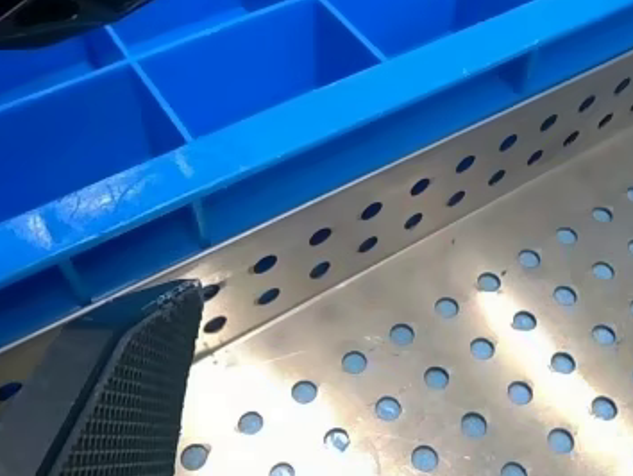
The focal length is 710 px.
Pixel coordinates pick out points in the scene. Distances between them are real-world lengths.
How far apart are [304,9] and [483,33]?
0.061 metres

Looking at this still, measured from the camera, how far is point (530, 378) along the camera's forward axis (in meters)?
0.189

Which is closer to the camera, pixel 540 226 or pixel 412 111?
pixel 412 111

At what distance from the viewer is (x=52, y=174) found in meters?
0.202

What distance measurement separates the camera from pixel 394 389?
0.614ft

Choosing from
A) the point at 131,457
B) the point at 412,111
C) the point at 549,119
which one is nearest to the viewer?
the point at 131,457

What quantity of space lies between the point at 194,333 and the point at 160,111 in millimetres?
104

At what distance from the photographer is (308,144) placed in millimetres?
155

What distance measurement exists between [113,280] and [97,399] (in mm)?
91

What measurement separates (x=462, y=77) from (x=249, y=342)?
89 mm

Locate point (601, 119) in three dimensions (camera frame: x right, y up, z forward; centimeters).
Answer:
(9.4, 3.9, 22.7)

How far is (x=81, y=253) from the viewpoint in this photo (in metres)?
0.147

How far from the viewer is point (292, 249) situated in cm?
17.9

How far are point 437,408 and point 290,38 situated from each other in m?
0.118

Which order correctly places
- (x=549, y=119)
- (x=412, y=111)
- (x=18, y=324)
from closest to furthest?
1. (x=18, y=324)
2. (x=412, y=111)
3. (x=549, y=119)

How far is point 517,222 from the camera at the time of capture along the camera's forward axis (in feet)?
0.719

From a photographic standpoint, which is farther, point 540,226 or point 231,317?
point 540,226

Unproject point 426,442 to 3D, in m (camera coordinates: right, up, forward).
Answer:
(0.028, -0.052, 0.179)

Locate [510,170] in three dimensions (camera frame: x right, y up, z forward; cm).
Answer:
(6.0, 2.1, 21.5)

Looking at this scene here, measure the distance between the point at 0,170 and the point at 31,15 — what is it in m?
0.092

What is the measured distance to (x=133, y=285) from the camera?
159 millimetres

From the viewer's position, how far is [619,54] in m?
0.210

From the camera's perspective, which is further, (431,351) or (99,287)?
(431,351)
